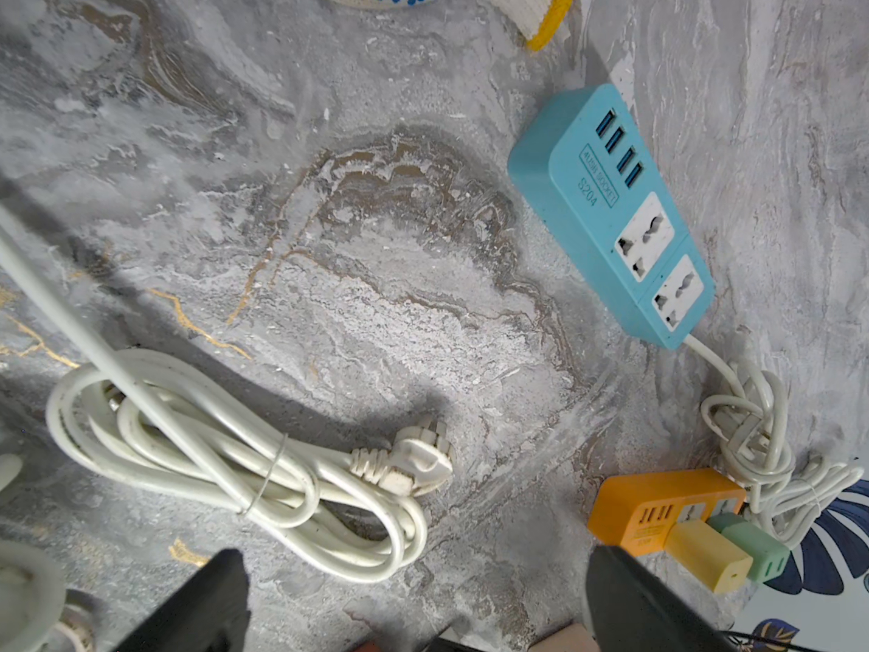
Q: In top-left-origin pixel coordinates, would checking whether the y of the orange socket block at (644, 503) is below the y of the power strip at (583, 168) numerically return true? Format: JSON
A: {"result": "no"}
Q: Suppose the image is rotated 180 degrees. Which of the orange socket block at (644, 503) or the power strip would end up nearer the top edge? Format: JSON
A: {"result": "the orange socket block"}
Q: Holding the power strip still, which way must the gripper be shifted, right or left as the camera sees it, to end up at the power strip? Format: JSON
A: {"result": "right"}
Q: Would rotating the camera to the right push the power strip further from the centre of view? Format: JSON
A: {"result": "no"}
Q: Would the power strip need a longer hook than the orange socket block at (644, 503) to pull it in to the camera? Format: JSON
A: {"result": "no"}
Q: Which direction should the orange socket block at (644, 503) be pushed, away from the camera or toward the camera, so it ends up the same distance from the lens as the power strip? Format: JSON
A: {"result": "toward the camera"}
